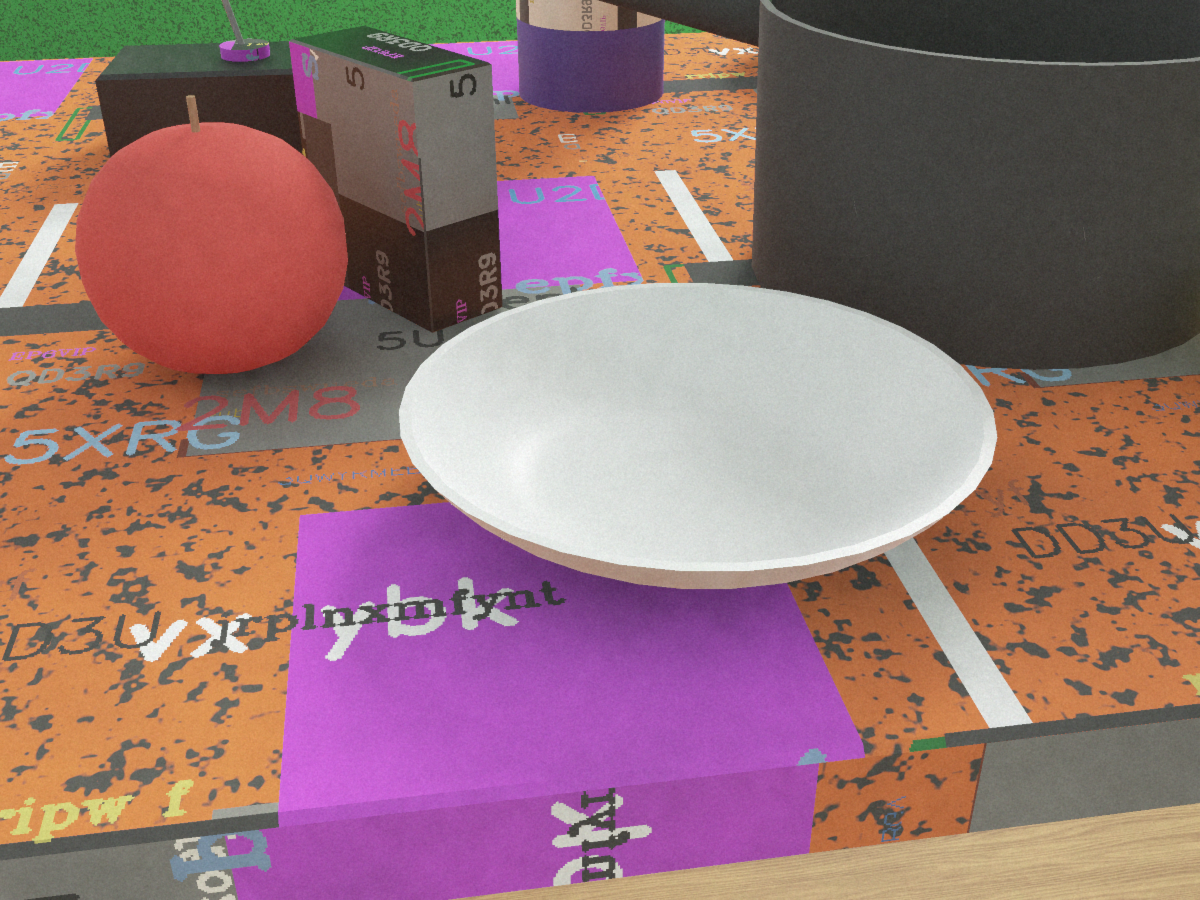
Input: distance from camera to the bowl near (697,433)? Measure in cm.
Output: 36.5 cm
Input: distance from camera to the box near (406,168)? Measure in cm.
Output: 40.7 cm
Input: distance from camera to the surface at (1001,582)? Measure in cm.
Output: 31.1 cm
